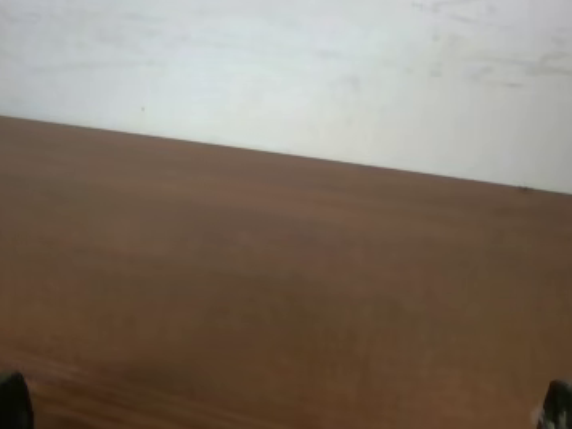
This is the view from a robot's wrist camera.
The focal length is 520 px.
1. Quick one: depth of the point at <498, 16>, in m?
about 0.523 m
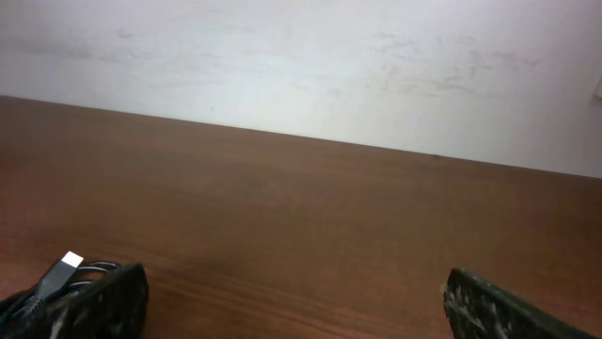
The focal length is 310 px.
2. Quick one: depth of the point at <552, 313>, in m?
about 0.294 m
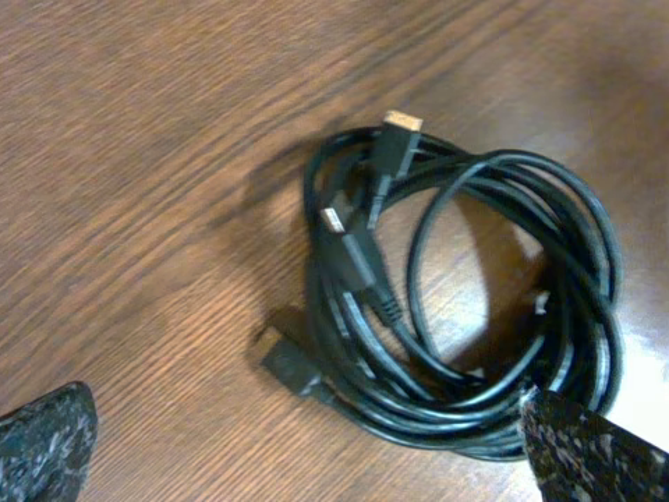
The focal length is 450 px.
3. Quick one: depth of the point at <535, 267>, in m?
about 0.209 m
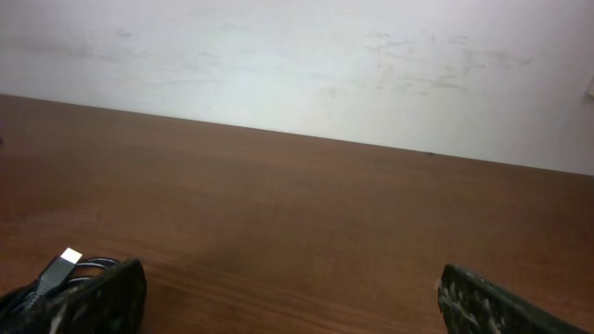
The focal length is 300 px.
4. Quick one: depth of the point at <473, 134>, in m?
about 0.564 m
